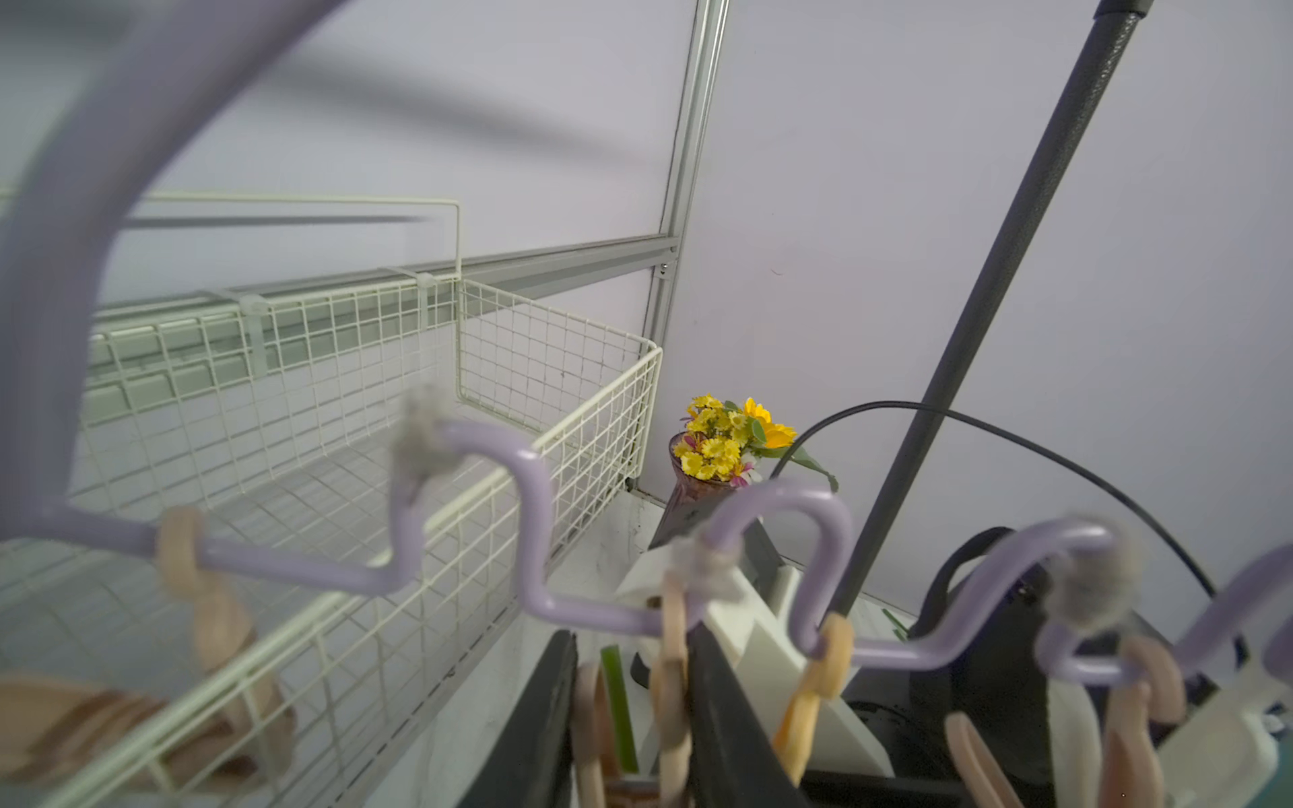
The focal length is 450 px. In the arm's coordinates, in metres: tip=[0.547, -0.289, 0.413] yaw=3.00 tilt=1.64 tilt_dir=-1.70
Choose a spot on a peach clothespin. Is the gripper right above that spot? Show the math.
Peach clothespin: at (673, 670)
Where the gripper would land: (636, 654)
Gap right in the image: about 0.005 m
Gap up in the image: about -0.009 m
Image right, in the arm's axes = (cos(yaw), sin(yaw)) = (cos(3.00), sin(3.00)) = (-0.990, 0.141)
Image up, in the arm's axes = (-sin(yaw), cos(yaw)) = (-0.141, -0.990)
Move = gap right * image right + gap up * image up = 0.005 * (-0.990, 0.141) + (-0.009) * (-0.141, -0.990) = (-0.004, 0.010) m
New position = tip + move = (0.547, -0.289) + (-0.004, 0.010) = (0.543, -0.279) m
Distance to move = sqrt((-0.004)^2 + 0.010^2) = 0.011 m
Lined up (within 0.02 m)? 0.011 < 0.02, so yes
